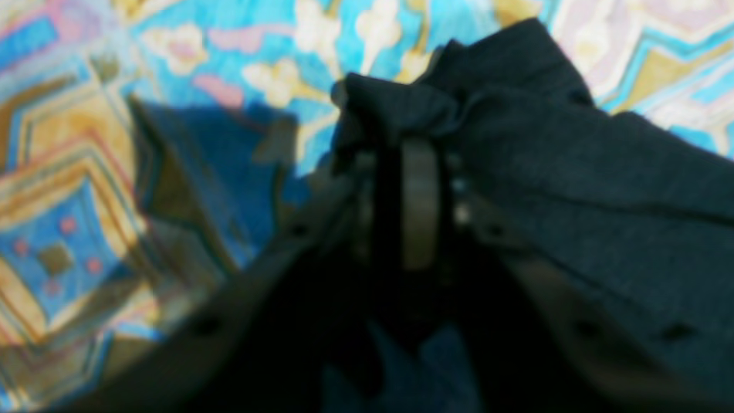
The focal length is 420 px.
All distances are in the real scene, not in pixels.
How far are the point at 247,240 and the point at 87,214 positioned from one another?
0.04m

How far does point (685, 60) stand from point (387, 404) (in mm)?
137

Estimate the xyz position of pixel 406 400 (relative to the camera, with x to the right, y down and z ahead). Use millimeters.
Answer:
(12, 57, 125)

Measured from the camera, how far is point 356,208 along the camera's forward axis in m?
0.10

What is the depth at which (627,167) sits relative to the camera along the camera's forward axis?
11.6cm

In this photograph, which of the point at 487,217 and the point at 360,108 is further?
the point at 360,108

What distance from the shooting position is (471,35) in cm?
11.5

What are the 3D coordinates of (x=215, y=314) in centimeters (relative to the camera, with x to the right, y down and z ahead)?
(-2.3, 1.7, 6.8)

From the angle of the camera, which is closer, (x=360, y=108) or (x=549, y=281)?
(x=549, y=281)

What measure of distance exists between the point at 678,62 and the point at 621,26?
22 mm

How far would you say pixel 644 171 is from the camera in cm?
11.7

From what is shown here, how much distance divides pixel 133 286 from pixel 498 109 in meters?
0.11

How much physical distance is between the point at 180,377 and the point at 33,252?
0.09m

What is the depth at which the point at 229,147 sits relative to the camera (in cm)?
11.9

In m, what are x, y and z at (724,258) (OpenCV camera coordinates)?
(0.115, 0.017, 0.124)

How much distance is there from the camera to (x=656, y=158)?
11.7cm

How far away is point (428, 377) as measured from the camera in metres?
0.12

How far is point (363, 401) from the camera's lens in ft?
0.41

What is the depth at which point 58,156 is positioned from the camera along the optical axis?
118mm

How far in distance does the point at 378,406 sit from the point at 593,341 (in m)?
0.08
